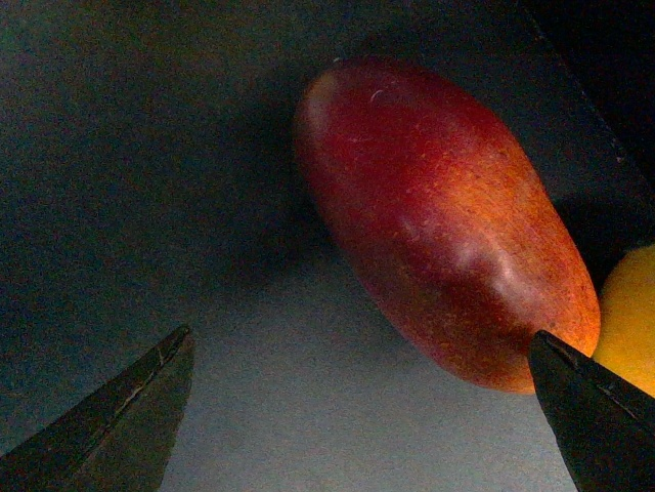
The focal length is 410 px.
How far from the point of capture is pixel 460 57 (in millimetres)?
167

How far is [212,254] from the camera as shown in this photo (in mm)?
163

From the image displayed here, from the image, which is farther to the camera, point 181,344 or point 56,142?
point 56,142

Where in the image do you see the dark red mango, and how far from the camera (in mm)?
(439, 219), 99 mm

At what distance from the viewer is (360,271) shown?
117mm

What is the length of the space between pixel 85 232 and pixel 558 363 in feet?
0.559

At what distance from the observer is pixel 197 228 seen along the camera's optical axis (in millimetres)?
164

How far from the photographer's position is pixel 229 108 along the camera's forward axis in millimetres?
168

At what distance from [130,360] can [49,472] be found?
108 millimetres

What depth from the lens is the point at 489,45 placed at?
0.547 feet

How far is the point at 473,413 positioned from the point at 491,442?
0.040 feet

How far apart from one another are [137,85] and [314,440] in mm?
161

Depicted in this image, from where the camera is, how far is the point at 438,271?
10.1 cm

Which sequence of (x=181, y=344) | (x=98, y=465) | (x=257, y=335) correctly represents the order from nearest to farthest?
(x=98, y=465) → (x=181, y=344) → (x=257, y=335)

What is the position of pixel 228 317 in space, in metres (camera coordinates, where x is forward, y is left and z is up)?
(0.161, 0.039, -0.026)

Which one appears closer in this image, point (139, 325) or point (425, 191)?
point (425, 191)

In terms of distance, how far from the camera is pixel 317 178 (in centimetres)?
11.5

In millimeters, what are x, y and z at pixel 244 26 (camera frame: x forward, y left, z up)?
(171, 35, 95)
